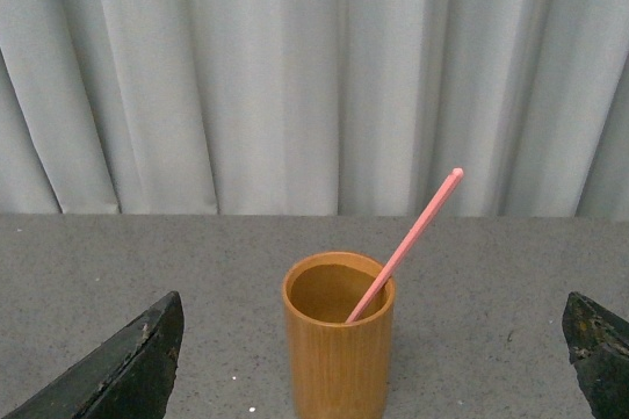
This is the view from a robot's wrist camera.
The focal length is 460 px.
the holder at pixel (340, 345) offset above or below gripper aim (wrist camera) (centimeters):
down: 17.1
the holder at pixel (340, 345) approach depth from the jaw tips (centimeters):
14.5
